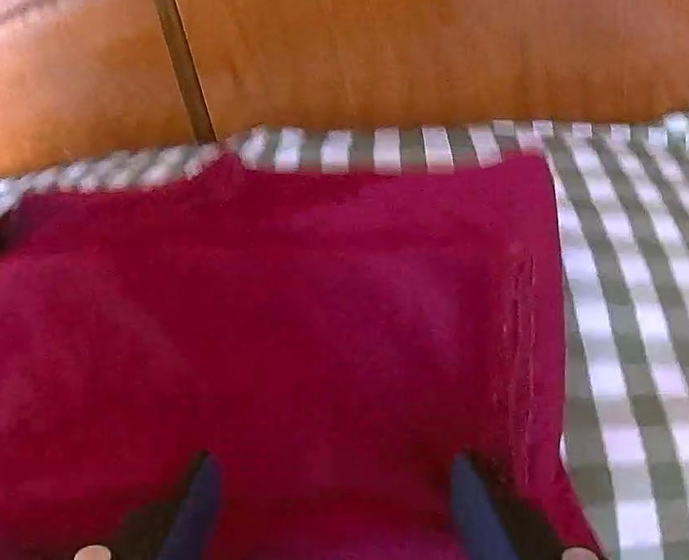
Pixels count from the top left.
[request] How far does the camera sit from the point at (489, 150)?
[reply] 0.285m or so.
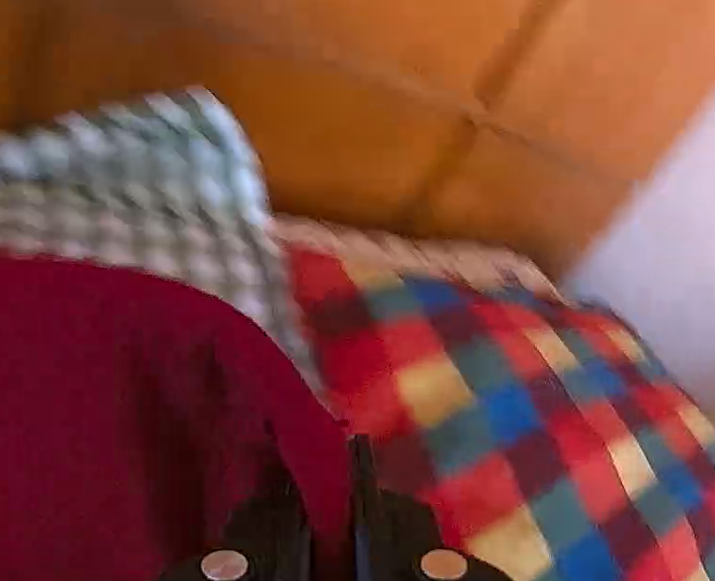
[request] How far does the camera sit from the point at (2, 10)?
[reply] 0.340m or so.
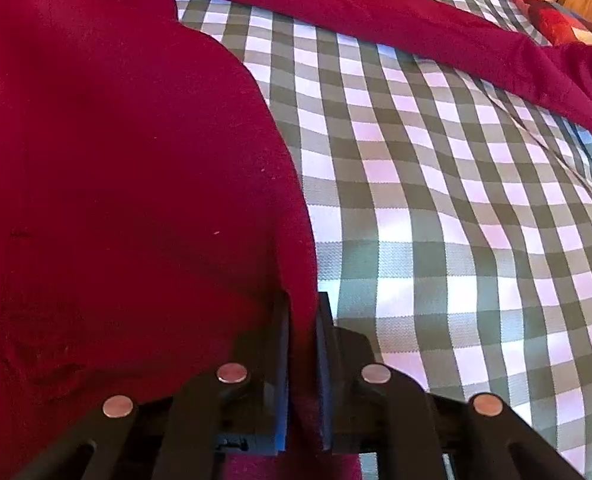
[request] How far does the camera sit from the point at (521, 304)?
[reply] 0.133m or so.
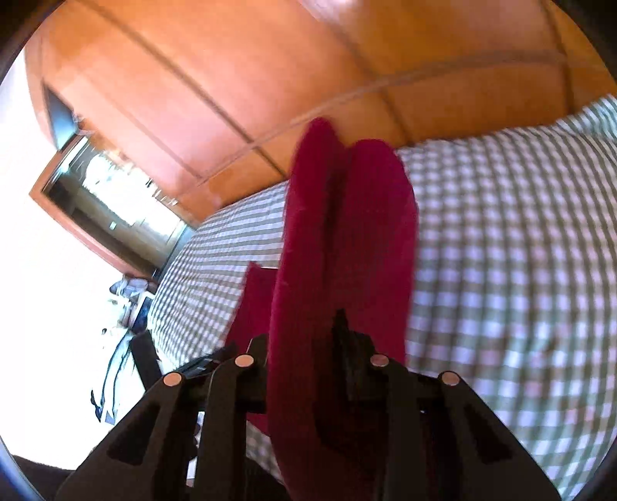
[request] How far does the camera sit from the point at (286, 292)?
[reply] 0.088m or so.
